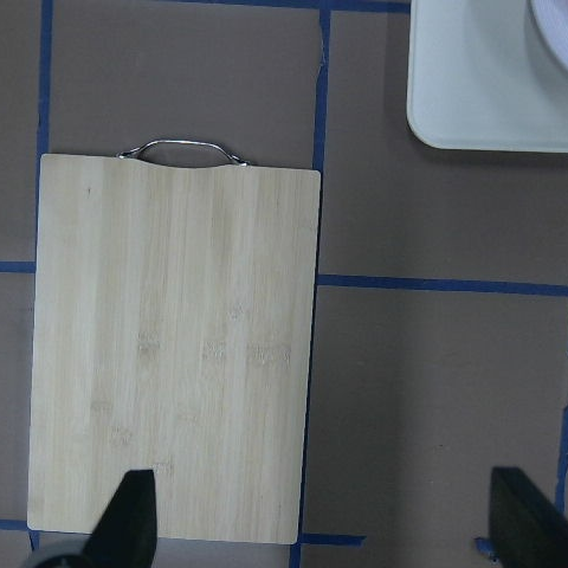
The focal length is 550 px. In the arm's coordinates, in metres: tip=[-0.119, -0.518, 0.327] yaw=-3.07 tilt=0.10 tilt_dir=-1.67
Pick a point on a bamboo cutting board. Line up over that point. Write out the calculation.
Bamboo cutting board: at (175, 272)
Going straight down, the gripper lands at: (286, 344)
Error right in the picture ≈ -0.097 m
Error up in the picture ≈ 0.065 m
Picture right, in the arm's axes = (cos(yaw), sin(yaw)) = (cos(-3.07), sin(-3.07)) = (-0.997, -0.072)
Picture up, in the arm's axes = (-sin(yaw), cos(yaw)) = (0.072, -0.997)
Move = error right * picture right + error up * picture up = -0.097 * (-0.997, -0.072) + 0.065 * (0.072, -0.997) = (0.101, -0.058) m
Target = tip + move = (-0.119, -0.518) + (0.101, -0.058) = (-0.018, -0.576) m
Distance to move = sqrt(0.101^2 + (-0.058)^2) = 0.116 m
Already lined up (within 0.02 m)? 0.116 >= 0.02, so no
